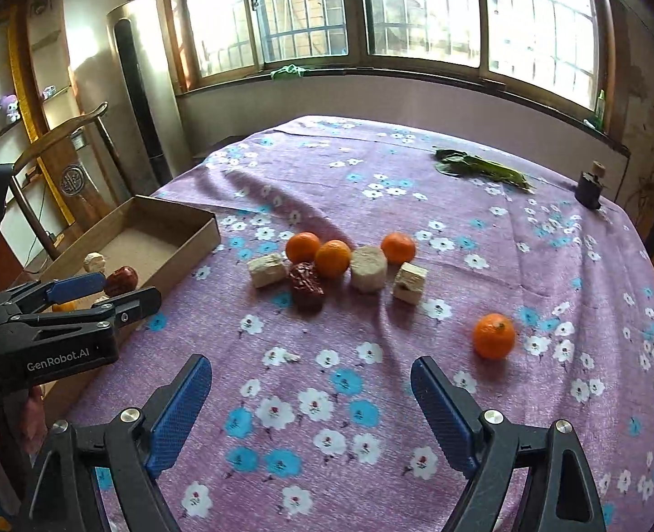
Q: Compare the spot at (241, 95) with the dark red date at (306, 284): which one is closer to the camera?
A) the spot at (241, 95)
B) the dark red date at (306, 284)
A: B
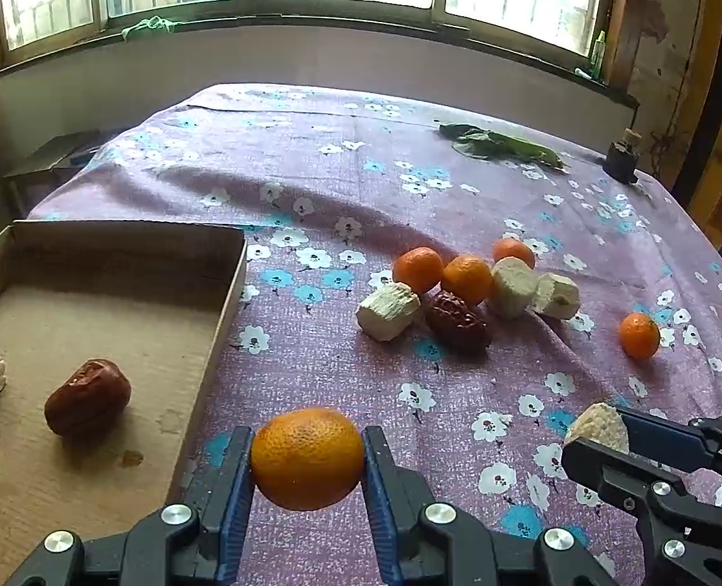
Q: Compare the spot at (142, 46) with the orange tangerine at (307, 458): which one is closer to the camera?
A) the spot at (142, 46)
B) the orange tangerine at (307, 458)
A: B
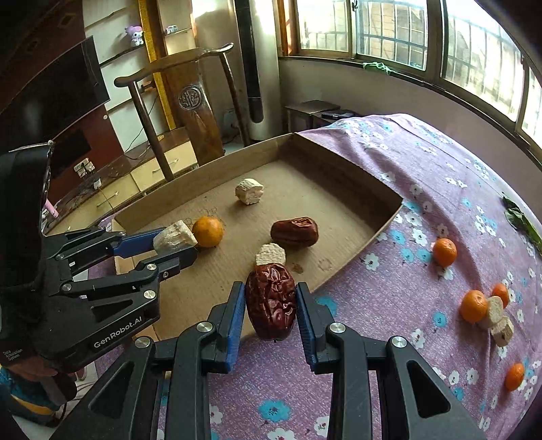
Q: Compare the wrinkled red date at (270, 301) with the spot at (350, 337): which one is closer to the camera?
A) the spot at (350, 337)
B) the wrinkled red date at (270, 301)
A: A
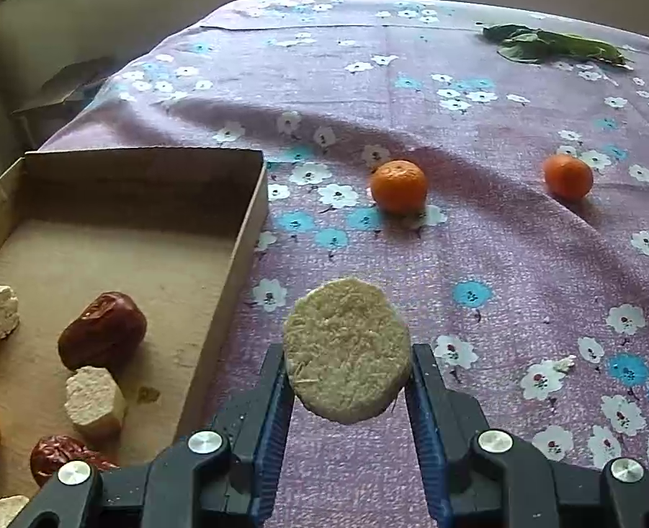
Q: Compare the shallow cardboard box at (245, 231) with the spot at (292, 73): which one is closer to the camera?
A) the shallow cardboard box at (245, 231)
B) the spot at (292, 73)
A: A
